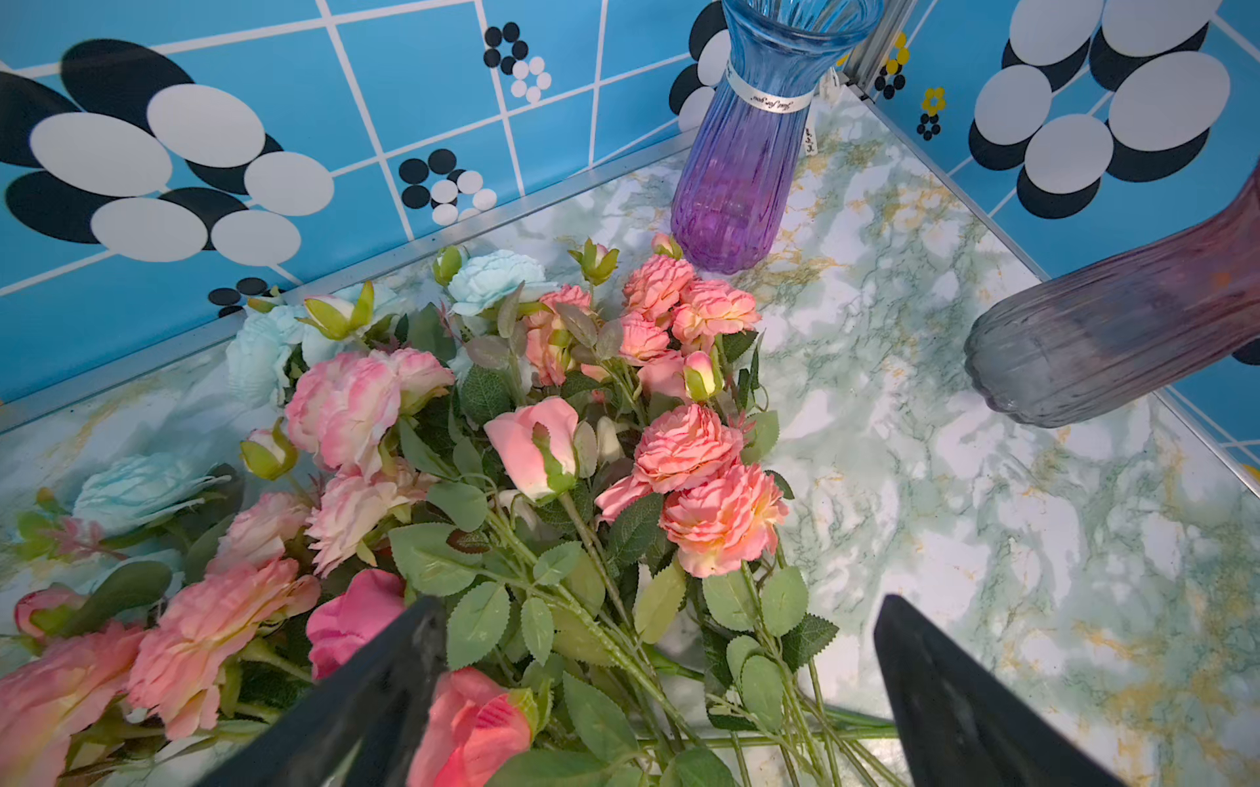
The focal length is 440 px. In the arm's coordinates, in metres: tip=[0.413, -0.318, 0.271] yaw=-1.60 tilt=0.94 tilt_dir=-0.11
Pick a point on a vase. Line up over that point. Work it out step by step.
Vase: pixel (789, 37)
Where the gripper would land: (614, 609)
Offset right in the picture ≈ 0.079 m
Offset up in the picture ≈ 0.265 m
Picture right, in the arm's axes = (cos(yaw), sin(yaw)) = (cos(-1.60), sin(-1.60)) = (-0.029, -1.000)
Picture up, in the arm's axes = (-sin(yaw), cos(yaw)) = (1.000, -0.029)
Move = offset right × picture right + offset up × picture up = 0.079 × (-0.029, -1.000) + 0.265 × (1.000, -0.029) = (0.263, -0.087) m
Goal = tip + move = (0.413, -0.318) + (0.263, -0.087) = (0.676, -0.405) m
Length of the move = √(0.263² + (-0.087)²) = 0.277 m
Lined up to begin with (within 0.02 m)? 0.277 ≥ 0.02, so no
